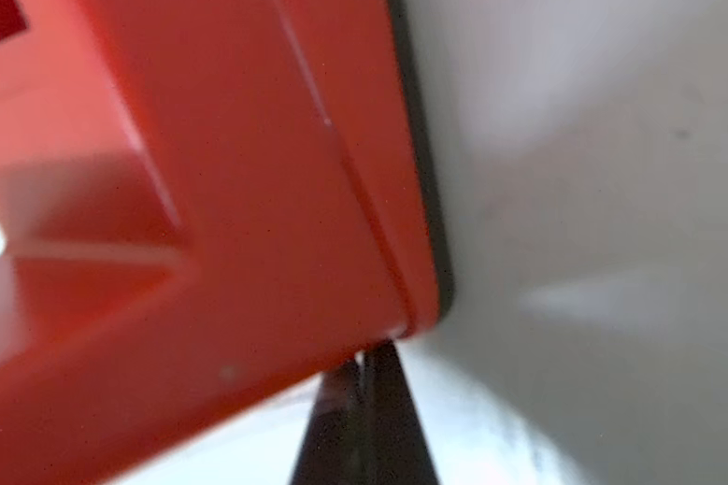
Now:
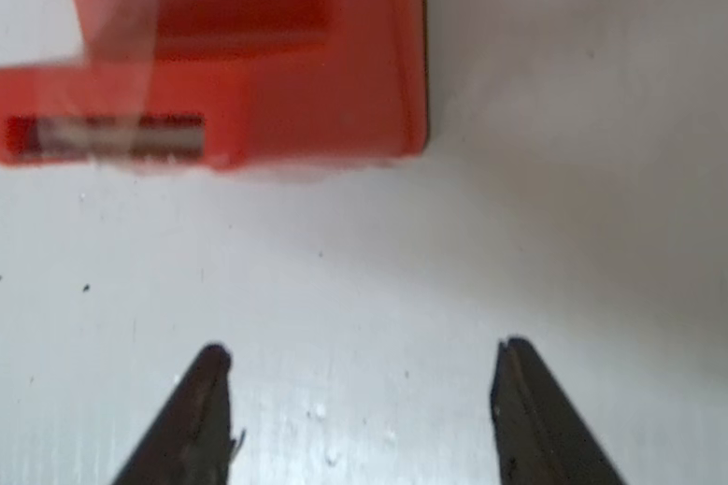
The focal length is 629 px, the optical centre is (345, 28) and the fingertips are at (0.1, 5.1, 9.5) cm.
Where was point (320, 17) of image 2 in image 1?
[168, 226]
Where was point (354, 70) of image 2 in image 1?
[240, 282]
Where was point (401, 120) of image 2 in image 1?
[389, 288]
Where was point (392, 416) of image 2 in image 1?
out of view
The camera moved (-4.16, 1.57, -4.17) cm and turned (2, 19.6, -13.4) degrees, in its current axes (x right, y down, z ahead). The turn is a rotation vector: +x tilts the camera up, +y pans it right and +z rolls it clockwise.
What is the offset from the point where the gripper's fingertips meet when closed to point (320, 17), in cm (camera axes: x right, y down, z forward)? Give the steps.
Match in image 1: (168, 226)
Lens distortion: small
Without the rotation = (168, 226) rotated by (-2, -19.6, 13.4) degrees = (-160, 207)
Parallax in x = -160 - 320 = -480 px
Pixels from centre = -160 - 345 = -505 px
Depth = (focal length * move right - pixels from centre * move ahead) / parallax = (629 * (-4.16) - (-505) * (-4.17)) / (-480) = (-2616.64 - 2105.85) / (-480) = -4722.49 / (-480) = 9.8 cm
Right of the camera = (x - centre x) * depth / focal length = (320 - 345) * 9.8 / 629 = -0.4 cm
Down from the camera = (y - centre y) * depth / focal length = (17 - 28) * 9.8 / 629 = -0.2 cm
Offset = (right, down, depth) - fingertips = (-0.4, -0.2, 9.8) - (0.1, 5.1, 9.5) = (-0.5, -5.3, 0.3) cm
Is that point where the fingertips would close? no
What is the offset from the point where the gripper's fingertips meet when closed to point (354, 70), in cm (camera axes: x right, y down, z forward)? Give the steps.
Match in image 1: (240, 282)
Lens distortion: small
Without the rotation = (240, 282) rotated by (-2, -19.6, 13.4) degrees = (-79, 284)
Parallax in x = -79 - 354 = -433 px
Pixels from centre = -79 - 345 = -424 px
Depth = (focal length * move right - pixels from centre * move ahead) / parallax = (629 * (-4.16) - (-424) * (-4.17)) / (-433) = (-2616.64 - 1768.08) / (-433) = -4384.72 / (-433) = 10.1 cm
Right of the camera = (x - centre x) * depth / focal length = (354 - 345) * 10.1 / 629 = 0.1 cm
Down from the camera = (y - centre y) * depth / focal length = (70 - 28) * 10.1 / 629 = 0.7 cm
Offset = (right, down, depth) - fingertips = (0.1, 0.7, 10.1) - (0.1, 5.1, 9.5) = (0.0, -4.4, 0.6) cm
Is that point where the fingertips would close? no
